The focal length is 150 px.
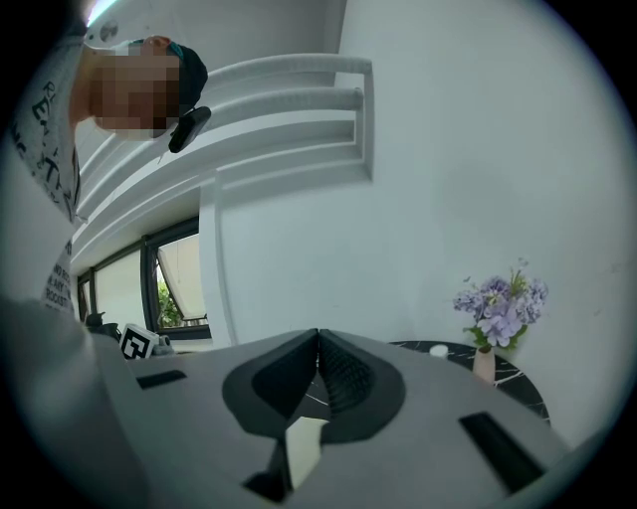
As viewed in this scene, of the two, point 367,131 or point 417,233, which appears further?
point 367,131

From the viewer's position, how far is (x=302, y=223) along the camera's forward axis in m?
0.786

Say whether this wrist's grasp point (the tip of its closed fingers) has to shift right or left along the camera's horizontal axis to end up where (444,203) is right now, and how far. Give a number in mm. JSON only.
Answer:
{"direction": "right", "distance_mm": 431}

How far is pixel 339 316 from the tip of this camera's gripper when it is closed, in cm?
65.9

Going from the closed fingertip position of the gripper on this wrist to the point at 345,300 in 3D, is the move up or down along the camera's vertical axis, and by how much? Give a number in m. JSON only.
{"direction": "down", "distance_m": 0.183}

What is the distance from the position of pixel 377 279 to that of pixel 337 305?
0.248m

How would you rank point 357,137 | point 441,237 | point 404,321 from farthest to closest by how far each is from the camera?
point 357,137 → point 404,321 → point 441,237

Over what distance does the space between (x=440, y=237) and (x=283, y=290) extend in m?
0.717

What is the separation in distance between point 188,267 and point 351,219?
144.1cm

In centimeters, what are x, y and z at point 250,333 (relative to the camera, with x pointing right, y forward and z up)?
(-35.3, 65.7, -40.1)

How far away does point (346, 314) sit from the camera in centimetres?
70.8

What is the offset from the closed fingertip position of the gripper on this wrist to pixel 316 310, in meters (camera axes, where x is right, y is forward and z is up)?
(-0.018, 0.596, -0.226)

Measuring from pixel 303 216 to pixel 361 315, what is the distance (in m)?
0.605

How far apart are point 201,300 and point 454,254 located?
1.765m

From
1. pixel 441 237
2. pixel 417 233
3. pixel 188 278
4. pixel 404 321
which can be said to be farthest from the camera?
pixel 188 278

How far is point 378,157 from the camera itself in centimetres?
72.9

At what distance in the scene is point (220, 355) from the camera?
6.1 cm

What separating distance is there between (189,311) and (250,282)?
1092mm

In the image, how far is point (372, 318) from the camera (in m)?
0.711

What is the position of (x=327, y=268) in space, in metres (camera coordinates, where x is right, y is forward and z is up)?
(0.035, 0.747, -0.077)

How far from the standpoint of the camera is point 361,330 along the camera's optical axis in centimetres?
69.6

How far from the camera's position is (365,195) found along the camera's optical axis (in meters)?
0.850

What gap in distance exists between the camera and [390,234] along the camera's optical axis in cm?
80.9

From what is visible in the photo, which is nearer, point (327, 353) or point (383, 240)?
point (327, 353)

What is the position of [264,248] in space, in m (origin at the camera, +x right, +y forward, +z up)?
(-0.293, 0.745, 0.029)

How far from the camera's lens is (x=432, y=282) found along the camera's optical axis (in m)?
0.547

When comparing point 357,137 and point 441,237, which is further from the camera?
point 357,137
